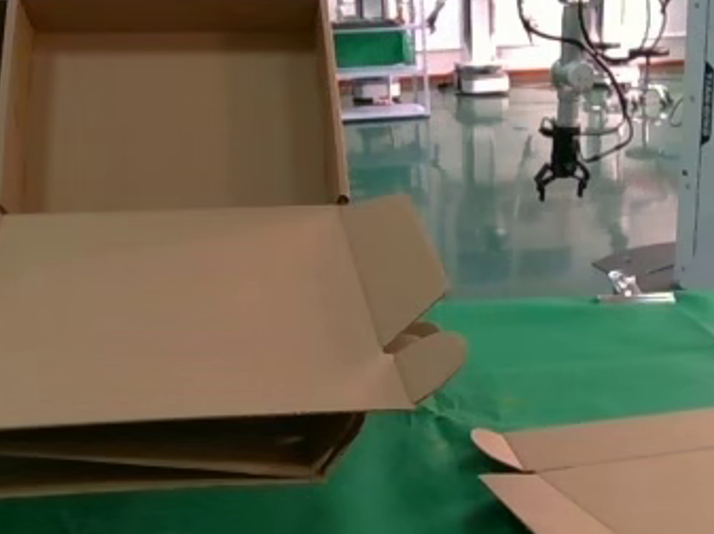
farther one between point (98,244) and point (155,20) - point (155,20)
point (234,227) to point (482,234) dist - 297.0 cm
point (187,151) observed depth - 66.2 cm
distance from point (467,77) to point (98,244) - 562.3 cm
